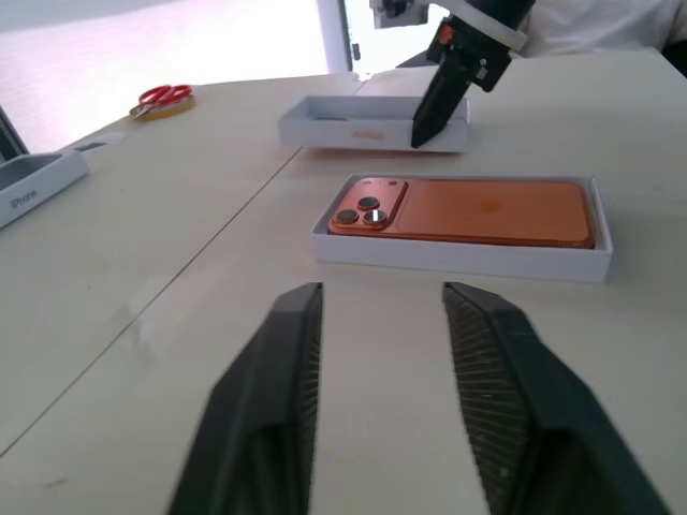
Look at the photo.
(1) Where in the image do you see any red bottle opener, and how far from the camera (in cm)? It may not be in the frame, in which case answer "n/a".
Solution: n/a
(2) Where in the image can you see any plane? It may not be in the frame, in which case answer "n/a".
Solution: n/a
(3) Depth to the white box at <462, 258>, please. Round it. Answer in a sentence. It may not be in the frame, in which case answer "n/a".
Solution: It's about 25 cm away.
